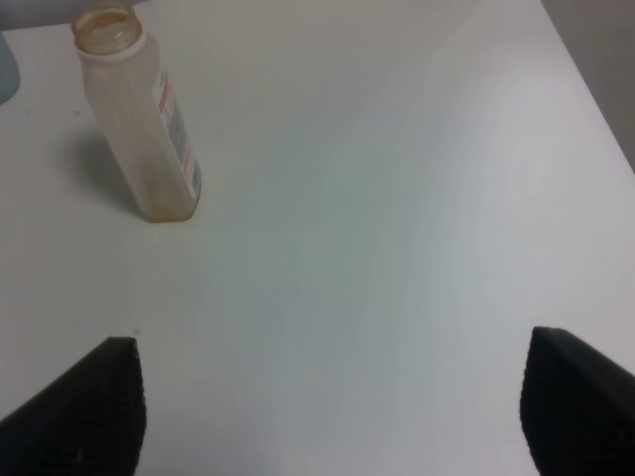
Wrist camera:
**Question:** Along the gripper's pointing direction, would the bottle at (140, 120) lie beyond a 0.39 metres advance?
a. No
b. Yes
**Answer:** a

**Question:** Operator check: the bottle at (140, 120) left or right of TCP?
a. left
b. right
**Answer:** a

